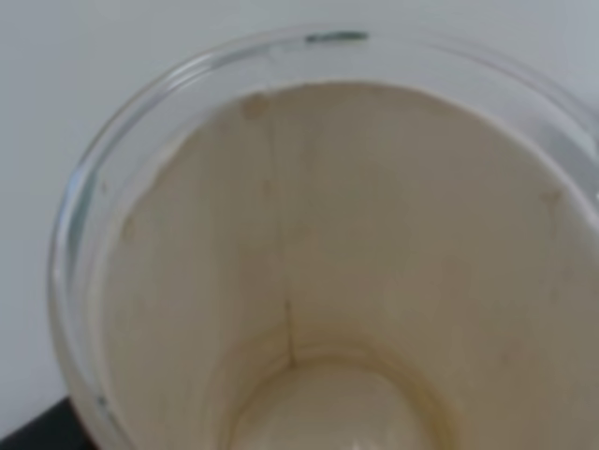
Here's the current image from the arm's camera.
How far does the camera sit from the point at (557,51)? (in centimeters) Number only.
28
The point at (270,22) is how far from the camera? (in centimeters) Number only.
30
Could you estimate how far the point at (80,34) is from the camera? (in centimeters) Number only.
29
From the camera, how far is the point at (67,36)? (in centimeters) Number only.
28
